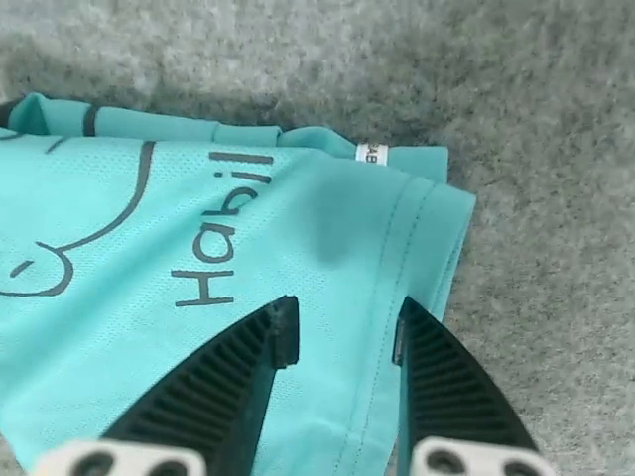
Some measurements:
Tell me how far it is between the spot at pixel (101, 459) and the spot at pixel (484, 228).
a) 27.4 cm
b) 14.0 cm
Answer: b)
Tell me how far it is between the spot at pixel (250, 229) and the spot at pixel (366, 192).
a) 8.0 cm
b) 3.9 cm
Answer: b)
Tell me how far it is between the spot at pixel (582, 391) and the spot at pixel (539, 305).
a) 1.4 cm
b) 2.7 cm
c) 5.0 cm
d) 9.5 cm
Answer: c)
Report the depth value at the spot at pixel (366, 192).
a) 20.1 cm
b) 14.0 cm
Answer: b)
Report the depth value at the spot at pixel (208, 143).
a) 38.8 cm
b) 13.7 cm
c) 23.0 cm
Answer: b)
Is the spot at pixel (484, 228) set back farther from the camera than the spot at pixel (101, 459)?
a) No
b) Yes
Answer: b)
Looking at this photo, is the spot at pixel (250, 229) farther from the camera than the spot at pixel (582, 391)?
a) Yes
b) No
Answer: b)
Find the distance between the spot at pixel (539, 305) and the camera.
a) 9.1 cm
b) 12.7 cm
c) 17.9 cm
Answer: c)
